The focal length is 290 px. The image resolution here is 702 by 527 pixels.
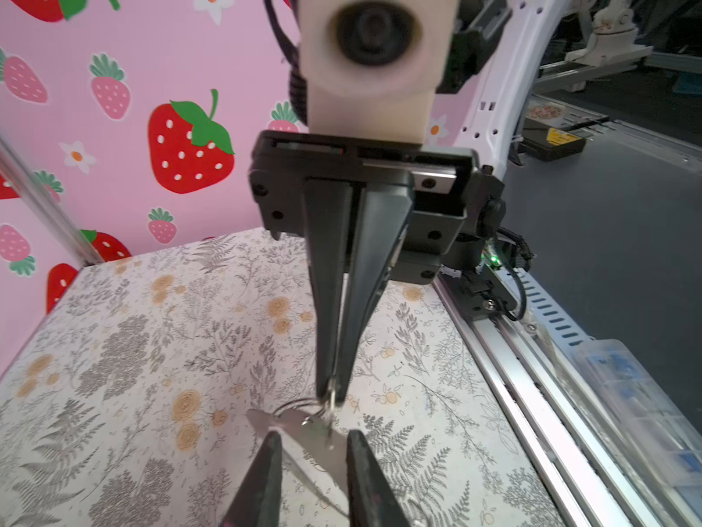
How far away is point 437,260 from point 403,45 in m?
0.107

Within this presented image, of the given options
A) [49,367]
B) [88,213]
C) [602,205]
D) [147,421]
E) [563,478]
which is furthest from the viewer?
[88,213]

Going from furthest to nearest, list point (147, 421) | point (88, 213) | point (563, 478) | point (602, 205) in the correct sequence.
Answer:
point (88, 213) → point (602, 205) → point (147, 421) → point (563, 478)

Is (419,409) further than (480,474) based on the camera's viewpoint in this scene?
Yes

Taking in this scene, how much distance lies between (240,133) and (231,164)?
0.067 meters

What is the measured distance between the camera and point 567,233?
51.9 centimetres

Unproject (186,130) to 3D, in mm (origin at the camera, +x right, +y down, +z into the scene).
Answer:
(-329, -247, 560)

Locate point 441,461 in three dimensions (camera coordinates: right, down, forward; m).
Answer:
(0.087, 0.183, 0.296)

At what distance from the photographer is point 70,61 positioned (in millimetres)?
463

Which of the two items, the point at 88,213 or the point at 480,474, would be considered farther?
the point at 88,213

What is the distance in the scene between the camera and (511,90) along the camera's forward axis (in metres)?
0.357

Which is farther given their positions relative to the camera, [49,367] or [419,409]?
[49,367]

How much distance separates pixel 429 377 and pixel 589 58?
1254 millimetres

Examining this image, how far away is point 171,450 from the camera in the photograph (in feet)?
1.033

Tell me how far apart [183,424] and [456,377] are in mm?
336

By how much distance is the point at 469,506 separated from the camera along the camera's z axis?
0.882 ft

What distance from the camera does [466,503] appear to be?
0.887 feet

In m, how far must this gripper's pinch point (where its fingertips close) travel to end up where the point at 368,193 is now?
0.088

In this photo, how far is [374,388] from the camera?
0.355 m

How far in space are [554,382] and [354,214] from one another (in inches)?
13.40

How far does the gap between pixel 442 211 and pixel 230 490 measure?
1.070 ft

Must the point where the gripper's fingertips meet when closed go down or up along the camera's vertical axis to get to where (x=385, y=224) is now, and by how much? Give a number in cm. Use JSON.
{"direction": "up", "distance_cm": 6.9}

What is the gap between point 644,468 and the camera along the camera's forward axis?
0.928ft

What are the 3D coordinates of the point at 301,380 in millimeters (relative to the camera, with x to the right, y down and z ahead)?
(-66, 141, 368)

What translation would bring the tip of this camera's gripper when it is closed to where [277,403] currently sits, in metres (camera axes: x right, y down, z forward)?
(-0.080, 0.106, 0.257)

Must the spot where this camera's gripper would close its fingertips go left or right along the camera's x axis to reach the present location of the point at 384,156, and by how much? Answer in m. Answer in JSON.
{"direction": "right", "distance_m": 0.026}

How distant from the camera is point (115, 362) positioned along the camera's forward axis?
412 millimetres
